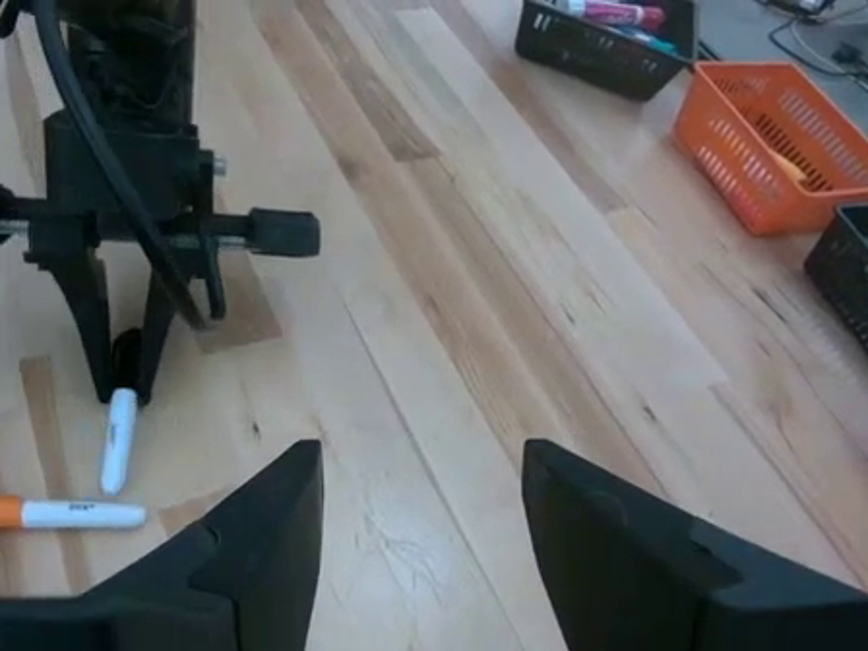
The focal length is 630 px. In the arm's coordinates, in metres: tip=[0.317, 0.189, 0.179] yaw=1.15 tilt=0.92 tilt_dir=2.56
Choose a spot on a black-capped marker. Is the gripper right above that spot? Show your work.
Black-capped marker: pixel (119, 444)
Going straight down, the gripper lands at: (295, 622)
Error right in the image ≈ -0.088 m
Error up in the image ≈ 0.074 m
Image right, in the arm's axes = (cos(yaw), sin(yaw)) = (cos(1.15), sin(1.15)) = (0.408, 0.913)
Image up, in the arm's axes = (-sin(yaw), cos(yaw)) = (-0.913, 0.408)
Move = error right × image right + error up × image up = -0.088 × (0.408, 0.913) + 0.074 × (-0.913, 0.408) = (-0.103, -0.050) m
Target = tip + move = (0.317, 0.189) + (-0.103, -0.050) = (0.214, 0.139) m
Distance to move = √((-0.103)² + (-0.050)²) = 0.114 m
Lined up (within 0.02 m)? 0.114 ≥ 0.02, so no
